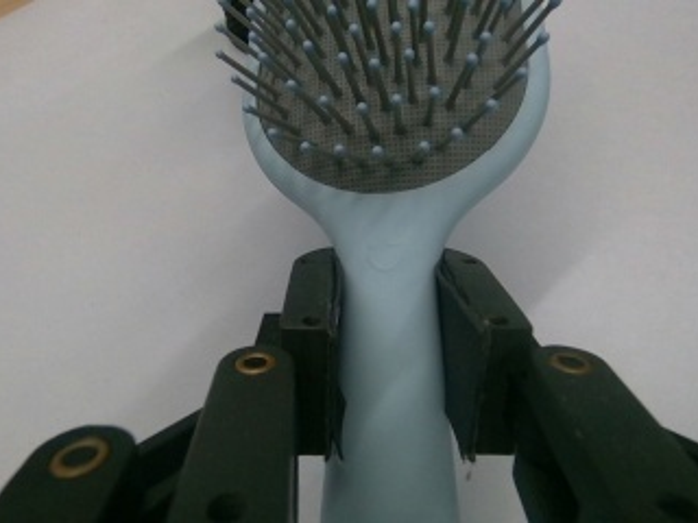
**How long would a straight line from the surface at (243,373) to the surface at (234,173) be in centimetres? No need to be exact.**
Measured in 3D, the distance from the surface at (243,373) to the surface at (234,173) is 15 cm.

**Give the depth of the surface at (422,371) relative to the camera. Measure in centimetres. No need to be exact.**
The estimated depth of the surface at (422,371) from the camera is 9 cm.

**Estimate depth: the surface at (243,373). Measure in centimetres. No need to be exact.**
The camera's distance to the surface at (243,373) comes out to 7 cm.

